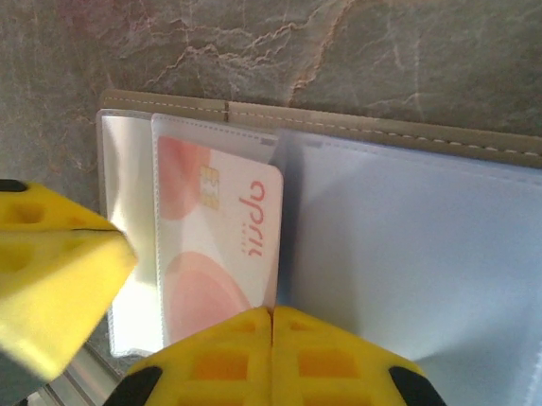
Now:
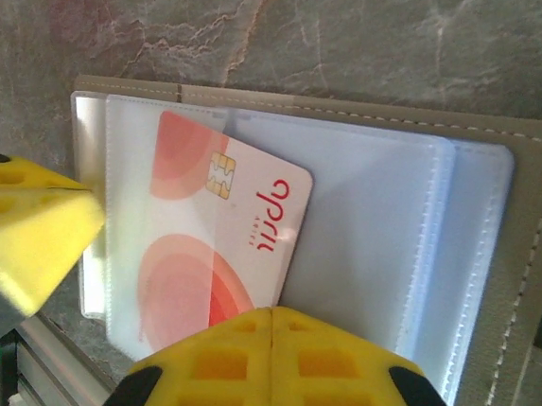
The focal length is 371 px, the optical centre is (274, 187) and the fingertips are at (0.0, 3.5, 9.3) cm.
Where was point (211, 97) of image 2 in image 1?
[266, 116]
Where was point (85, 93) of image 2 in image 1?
[113, 111]
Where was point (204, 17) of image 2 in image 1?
[265, 23]
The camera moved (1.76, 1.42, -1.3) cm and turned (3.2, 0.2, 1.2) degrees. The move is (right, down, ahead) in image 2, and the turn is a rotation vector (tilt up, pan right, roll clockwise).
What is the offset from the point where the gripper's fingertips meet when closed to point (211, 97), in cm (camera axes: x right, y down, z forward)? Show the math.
In image 1: (266, 116)
Lens distortion: small
Corrected for the turn = (266, 116) rotated by (-3.2, -0.2, -1.2) degrees = (264, 137)
Shift in x = 264 − 211 = 53 px
Pixels from centre = 264 − 274 = -10 px
Depth = (focal length × move right − pixels from centre × move ahead) ÷ shift = (371 × 1.76 − (-10) × (-1.3)) ÷ 53 = (652.96 − 13) ÷ 53 = 639.96 ÷ 53 = 12.1 cm
Right of the camera = (x − centre x) × depth ÷ focal length = (211 − 274) × 12.1 ÷ 371 = -2.1 cm
Down from the camera = (y − centre y) × depth ÷ focal length = (97 − 187) × 12.1 ÷ 371 = -2.9 cm
Offset = (right, down, depth) − fingertips = (-2.1, -2.9, 12.1) − (0.0, 3.5, 9.3) = (-2.1, -6.4, 2.8) cm
Is that point where the fingertips would close? no
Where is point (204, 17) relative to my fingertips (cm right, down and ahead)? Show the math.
In image 1: (265, 23)
Lens distortion: small
Corrected for the turn = (265, 23) rotated by (-3.2, -0.2, -1.2) degrees = (261, 47)
Shift in x = 261 − 204 = 57 px
Pixels from centre = 261 − 274 = -13 px
Depth = (focal length × move right − pixels from centre × move ahead) ÷ shift = (371 × 1.76 − (-13) × (-1.3)) ÷ 57 = (652.96 − 16.9) ÷ 57 = 636.06 ÷ 57 = 11.2 cm
Right of the camera = (x − centre x) × depth ÷ focal length = (204 − 274) × 11.2 ÷ 371 = -2.1 cm
Down from the camera = (y − centre y) × depth ÷ focal length = (17 − 187) × 11.2 ÷ 371 = -5.1 cm
Offset = (right, down, depth) − fingertips = (-2.1, -5.1, 11.2) − (0.0, 3.5, 9.3) = (-2.1, -8.6, 1.9) cm
Is that point where the fingertips would close? no
